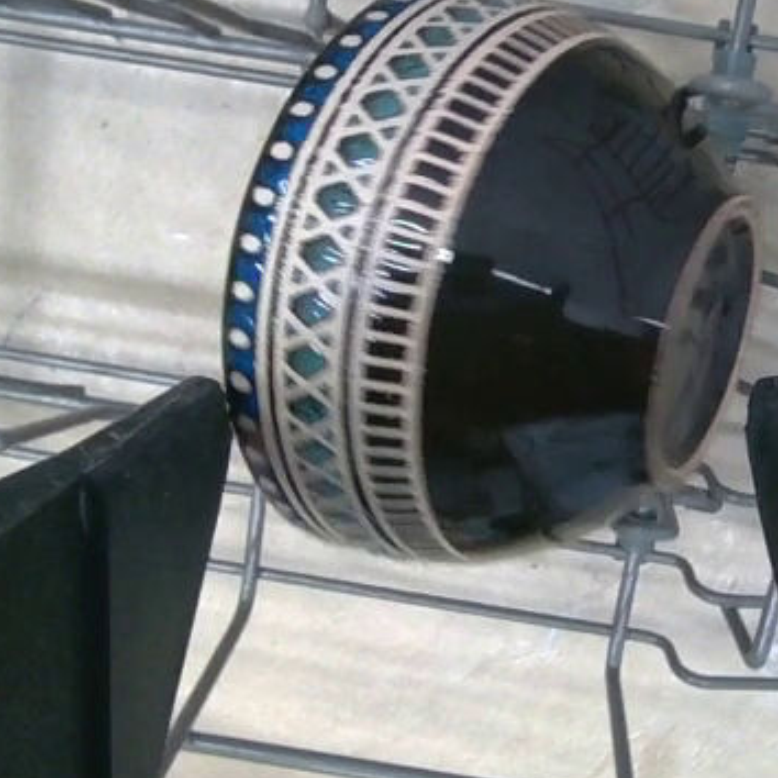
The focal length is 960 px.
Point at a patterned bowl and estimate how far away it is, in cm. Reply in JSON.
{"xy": [497, 253], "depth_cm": 13.8}
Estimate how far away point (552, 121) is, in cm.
14.6
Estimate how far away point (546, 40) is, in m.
0.153
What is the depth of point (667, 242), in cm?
15.0
